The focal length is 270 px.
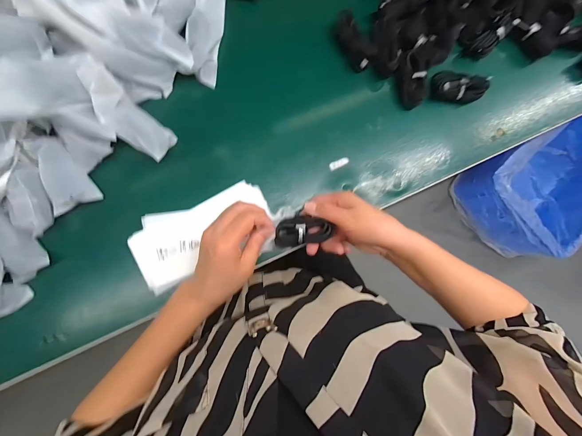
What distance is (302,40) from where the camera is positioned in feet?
1.386

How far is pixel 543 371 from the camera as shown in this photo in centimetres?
23.0

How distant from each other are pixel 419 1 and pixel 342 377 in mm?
498

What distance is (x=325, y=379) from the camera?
20.2 centimetres

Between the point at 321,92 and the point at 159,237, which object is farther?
the point at 321,92

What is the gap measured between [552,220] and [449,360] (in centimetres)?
128.8

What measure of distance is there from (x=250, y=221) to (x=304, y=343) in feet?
0.445

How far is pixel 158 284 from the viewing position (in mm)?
350

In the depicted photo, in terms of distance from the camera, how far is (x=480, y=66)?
17.41 inches

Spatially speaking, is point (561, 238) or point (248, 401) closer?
point (248, 401)

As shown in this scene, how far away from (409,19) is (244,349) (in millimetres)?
491

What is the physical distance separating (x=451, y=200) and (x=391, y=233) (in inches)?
41.97

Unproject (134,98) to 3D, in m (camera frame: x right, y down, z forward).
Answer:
(-0.209, -0.160, 0.364)

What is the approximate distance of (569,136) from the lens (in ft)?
3.883

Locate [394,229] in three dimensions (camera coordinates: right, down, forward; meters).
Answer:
(0.120, 0.013, 0.314)

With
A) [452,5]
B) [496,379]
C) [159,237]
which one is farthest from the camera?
[452,5]

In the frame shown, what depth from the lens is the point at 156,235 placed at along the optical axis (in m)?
0.354

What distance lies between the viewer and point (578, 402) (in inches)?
8.06

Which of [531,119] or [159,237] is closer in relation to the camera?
[159,237]

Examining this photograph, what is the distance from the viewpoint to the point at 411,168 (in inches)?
16.04

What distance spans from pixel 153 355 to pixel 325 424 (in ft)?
0.679

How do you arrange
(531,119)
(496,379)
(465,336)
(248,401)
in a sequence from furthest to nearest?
(531,119) → (465,336) → (496,379) → (248,401)

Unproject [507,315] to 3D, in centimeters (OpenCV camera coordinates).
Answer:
(25.1, 11.3, 31.5)
